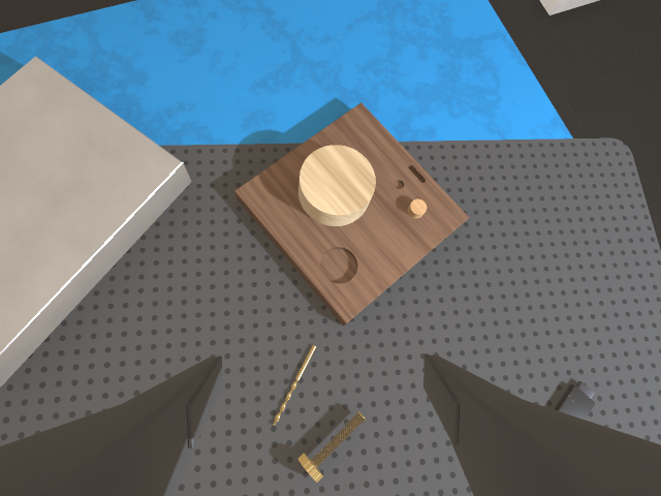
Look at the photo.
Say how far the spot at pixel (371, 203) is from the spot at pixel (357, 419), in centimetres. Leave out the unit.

15.5

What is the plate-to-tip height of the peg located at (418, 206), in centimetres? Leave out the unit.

0.8

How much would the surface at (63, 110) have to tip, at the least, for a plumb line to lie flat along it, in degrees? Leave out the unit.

90

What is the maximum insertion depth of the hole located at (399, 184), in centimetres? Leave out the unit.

0.3

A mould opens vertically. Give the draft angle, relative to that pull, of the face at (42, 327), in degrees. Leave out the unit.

0

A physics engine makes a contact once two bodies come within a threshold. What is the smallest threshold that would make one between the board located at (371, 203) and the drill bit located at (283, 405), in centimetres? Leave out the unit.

2.5

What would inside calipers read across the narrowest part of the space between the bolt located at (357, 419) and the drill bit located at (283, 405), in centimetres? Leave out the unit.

2.6

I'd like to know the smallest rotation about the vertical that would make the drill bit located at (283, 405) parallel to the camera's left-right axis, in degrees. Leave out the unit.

63

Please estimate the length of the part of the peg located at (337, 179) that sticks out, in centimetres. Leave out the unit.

2.3

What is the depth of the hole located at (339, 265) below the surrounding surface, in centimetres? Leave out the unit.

0.5

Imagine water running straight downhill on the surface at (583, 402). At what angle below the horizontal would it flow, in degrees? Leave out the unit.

1

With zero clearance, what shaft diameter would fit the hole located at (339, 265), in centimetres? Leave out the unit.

2.7

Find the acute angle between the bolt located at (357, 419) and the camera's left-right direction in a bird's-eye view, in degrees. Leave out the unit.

42

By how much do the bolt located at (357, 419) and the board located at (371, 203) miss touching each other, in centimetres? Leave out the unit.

5.9

